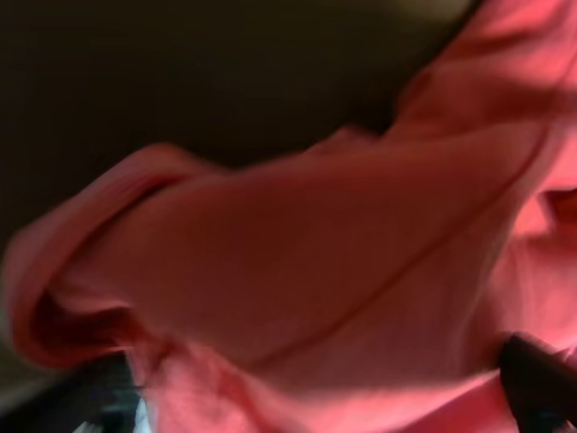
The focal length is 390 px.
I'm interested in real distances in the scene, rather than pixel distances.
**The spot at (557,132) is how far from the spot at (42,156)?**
around 13.2 cm

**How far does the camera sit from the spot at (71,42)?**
around 7.9 cm

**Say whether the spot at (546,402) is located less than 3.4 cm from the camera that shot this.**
nope

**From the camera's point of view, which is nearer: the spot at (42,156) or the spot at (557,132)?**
the spot at (42,156)

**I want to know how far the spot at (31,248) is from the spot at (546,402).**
around 10.4 cm

